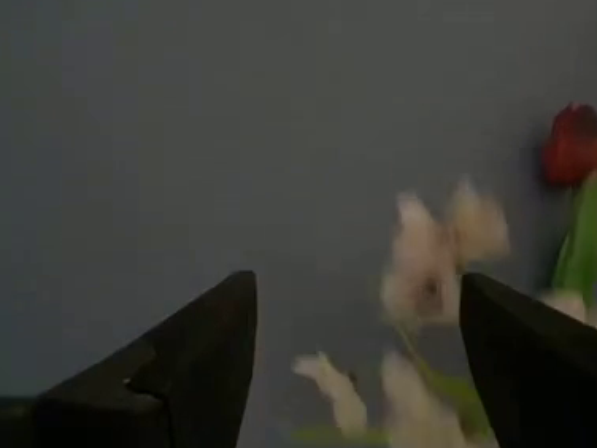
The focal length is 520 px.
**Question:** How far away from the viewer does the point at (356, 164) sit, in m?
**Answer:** 0.244 m

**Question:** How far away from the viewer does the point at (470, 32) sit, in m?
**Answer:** 0.283 m

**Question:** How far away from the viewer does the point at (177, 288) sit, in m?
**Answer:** 0.207 m

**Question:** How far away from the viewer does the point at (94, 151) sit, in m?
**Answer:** 0.203 m

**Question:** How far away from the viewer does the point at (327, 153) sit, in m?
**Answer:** 0.240 m

